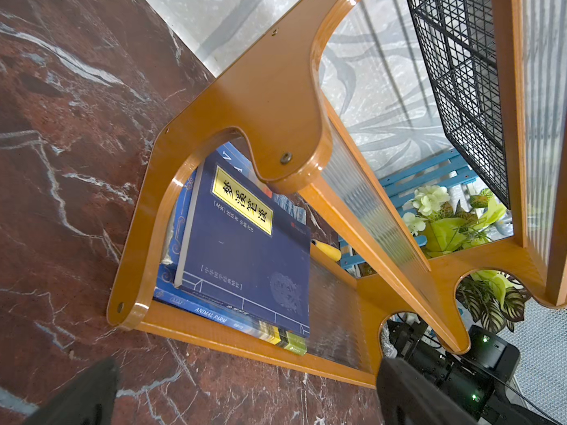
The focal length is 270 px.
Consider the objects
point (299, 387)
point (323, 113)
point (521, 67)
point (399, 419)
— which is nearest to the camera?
point (399, 419)

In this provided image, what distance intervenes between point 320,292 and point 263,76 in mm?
372

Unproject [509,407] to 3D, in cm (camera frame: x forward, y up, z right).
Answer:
(44.3, -26.9, 32.6)

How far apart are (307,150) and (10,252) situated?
17.9 cm

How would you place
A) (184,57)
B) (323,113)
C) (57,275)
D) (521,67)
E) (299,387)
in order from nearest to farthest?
(323,113), (57,275), (521,67), (299,387), (184,57)

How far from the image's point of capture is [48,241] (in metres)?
0.16

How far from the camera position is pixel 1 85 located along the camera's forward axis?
0.546 feet

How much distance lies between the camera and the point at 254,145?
0.15 meters

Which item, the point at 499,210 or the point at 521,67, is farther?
the point at 499,210

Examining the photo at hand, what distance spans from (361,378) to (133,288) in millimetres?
402

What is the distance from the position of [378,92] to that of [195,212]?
0.46 m

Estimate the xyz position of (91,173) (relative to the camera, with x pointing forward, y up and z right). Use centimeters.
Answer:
(20.1, 2.9, -15.4)

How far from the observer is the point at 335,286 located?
0.54m

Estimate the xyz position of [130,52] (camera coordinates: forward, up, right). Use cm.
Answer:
(28.8, 16.8, -17.2)

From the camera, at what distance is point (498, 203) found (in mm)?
551

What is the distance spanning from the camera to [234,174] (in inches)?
10.97

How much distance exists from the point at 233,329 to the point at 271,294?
0.170ft

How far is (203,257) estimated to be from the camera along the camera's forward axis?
212mm

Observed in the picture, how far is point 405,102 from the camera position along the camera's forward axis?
0.57 m

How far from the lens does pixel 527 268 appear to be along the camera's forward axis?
464 millimetres

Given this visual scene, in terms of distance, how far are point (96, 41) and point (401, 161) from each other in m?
0.63

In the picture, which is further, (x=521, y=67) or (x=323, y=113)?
(x=521, y=67)
